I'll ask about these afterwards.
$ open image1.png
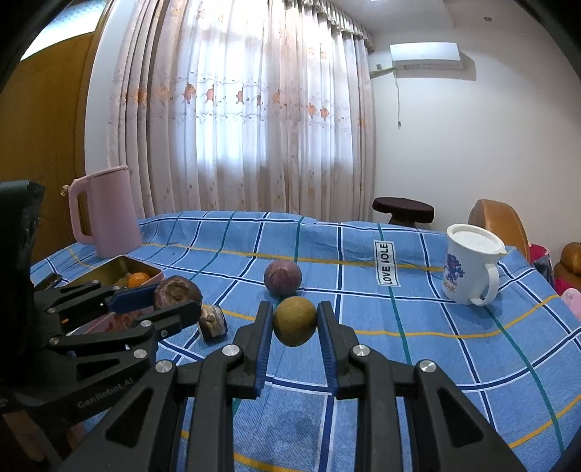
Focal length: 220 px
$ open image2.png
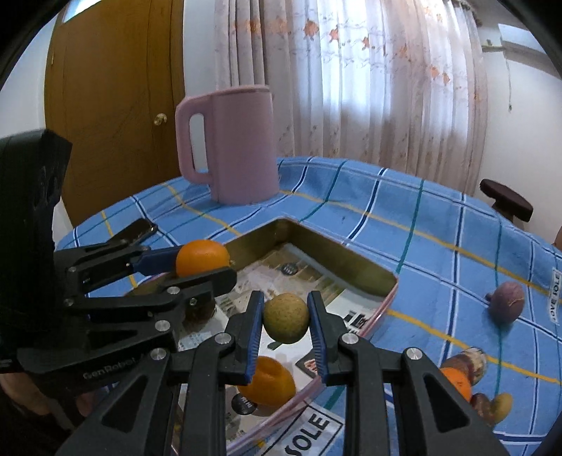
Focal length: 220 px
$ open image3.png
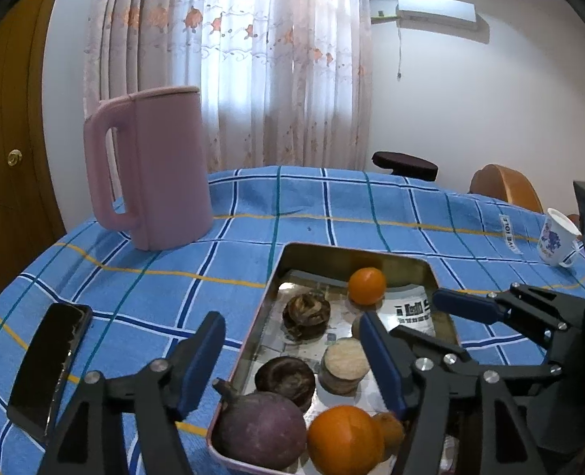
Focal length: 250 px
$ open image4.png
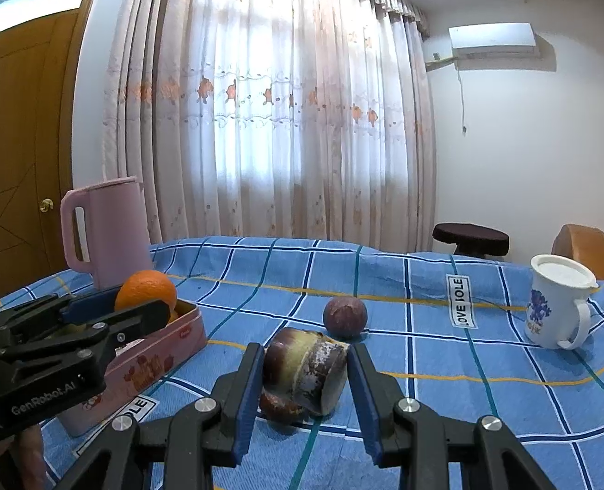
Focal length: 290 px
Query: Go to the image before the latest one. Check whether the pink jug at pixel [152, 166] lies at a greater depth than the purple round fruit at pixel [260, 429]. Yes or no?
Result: Yes
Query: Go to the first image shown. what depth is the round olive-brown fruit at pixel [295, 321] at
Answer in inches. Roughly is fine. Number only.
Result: 5
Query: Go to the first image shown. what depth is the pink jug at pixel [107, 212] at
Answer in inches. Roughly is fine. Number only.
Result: 15
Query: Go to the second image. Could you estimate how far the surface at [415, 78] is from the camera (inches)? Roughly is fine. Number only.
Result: 34
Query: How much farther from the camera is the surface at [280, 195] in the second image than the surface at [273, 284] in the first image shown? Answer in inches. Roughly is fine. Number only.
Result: 5
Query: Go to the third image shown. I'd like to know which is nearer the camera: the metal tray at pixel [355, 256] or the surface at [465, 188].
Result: metal tray at pixel [355, 256]
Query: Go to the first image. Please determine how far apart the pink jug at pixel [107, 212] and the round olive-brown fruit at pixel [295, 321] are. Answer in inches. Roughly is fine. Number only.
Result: 21
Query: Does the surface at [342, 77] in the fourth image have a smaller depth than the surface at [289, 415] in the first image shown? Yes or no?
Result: No
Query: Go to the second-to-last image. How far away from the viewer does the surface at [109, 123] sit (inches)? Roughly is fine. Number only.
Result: 8
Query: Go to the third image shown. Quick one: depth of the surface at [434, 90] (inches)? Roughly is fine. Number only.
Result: 72
